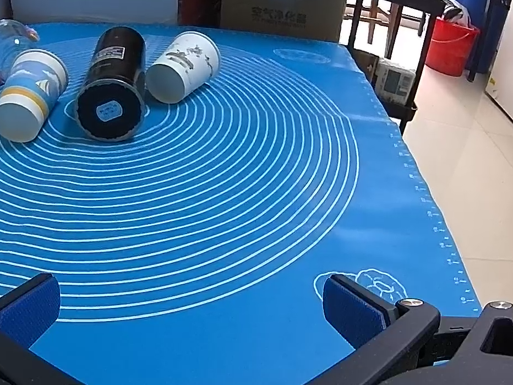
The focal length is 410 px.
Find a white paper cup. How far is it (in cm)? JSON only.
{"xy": [188, 63], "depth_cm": 44.4}
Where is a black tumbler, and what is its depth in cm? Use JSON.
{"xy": [112, 93], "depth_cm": 36.9}
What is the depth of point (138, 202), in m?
0.327
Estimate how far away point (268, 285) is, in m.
0.266
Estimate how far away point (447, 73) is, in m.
2.060
